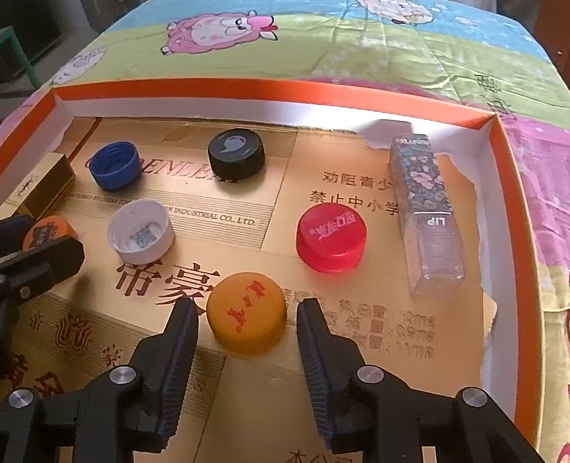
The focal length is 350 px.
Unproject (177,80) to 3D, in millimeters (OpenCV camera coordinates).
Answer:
(-63, -90, 189)

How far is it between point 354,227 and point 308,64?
6.41 inches

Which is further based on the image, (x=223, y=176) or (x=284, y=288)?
(x=223, y=176)

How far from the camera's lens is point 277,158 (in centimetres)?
18.7

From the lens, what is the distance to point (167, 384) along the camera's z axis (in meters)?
0.08

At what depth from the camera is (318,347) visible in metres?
0.10

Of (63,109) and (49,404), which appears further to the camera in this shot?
(63,109)

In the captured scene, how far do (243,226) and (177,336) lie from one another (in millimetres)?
74

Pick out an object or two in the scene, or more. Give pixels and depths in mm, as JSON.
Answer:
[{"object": "yellow cap", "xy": [246, 319], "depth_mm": 121}]

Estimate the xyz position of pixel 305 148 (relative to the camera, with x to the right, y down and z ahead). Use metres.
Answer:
(0.012, -0.046, 0.191)

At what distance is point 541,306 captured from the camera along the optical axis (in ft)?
0.33

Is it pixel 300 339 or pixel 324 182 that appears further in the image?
pixel 324 182

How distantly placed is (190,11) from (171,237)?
0.34 m

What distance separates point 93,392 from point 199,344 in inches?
2.53

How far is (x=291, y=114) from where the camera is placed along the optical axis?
192 millimetres

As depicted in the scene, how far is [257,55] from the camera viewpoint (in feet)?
0.86

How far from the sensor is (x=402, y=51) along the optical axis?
260mm

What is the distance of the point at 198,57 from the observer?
270mm
